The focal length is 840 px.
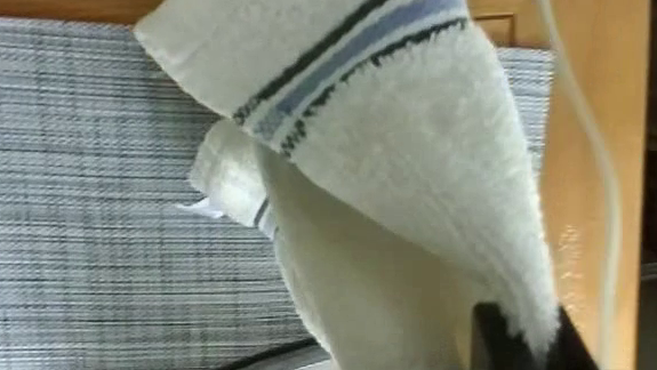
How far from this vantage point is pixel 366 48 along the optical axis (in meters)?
0.172

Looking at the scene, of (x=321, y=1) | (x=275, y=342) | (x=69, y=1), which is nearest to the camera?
(x=321, y=1)

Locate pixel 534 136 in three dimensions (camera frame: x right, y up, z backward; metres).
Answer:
(0.117, 0.027, -0.474)

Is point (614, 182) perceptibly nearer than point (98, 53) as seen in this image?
No

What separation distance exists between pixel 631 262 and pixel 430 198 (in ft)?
1.258

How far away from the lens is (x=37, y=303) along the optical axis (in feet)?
1.506

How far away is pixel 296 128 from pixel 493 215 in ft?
0.144

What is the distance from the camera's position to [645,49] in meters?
0.473

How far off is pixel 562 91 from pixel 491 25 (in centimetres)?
5.7

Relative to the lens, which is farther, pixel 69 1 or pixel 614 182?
pixel 614 182

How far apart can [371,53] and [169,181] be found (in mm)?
298

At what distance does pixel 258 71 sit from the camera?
17.3cm

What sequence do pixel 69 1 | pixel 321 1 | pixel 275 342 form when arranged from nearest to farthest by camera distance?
pixel 321 1 → pixel 69 1 → pixel 275 342

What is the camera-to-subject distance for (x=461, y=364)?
6.50 inches

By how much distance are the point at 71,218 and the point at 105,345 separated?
0.246 ft

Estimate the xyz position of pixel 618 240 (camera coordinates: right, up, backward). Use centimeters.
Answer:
(17.6, -3.4, -50.0)

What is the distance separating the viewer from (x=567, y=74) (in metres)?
0.468

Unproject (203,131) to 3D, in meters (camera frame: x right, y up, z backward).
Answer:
(-0.065, 0.027, -0.451)

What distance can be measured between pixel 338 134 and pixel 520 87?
1.034 feet

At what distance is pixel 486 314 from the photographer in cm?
15.7

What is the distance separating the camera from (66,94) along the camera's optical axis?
436 mm

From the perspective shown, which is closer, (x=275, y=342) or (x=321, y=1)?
(x=321, y=1)

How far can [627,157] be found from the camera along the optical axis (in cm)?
49.0
